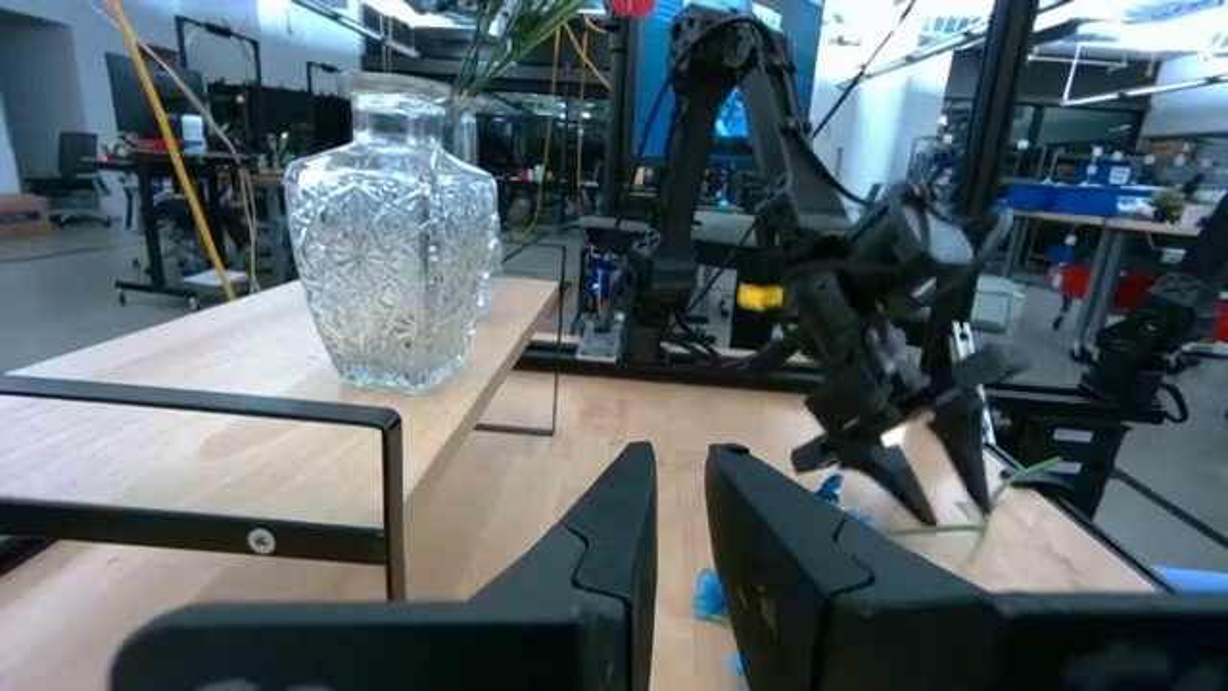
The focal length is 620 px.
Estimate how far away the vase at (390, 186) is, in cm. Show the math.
Physical size ≈ 13.3 cm
Opposite edges: (382, 76), (406, 390)
Apparent size = sqrt((406 - 382)^2 + (390 - 76)^2) = 315 px
Distance = focal length * physical size / apparent size = 620 * 13.3 / 315 = 26.2 cm
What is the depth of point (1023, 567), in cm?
45.1
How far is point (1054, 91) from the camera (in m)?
4.465
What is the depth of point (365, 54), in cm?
437.6
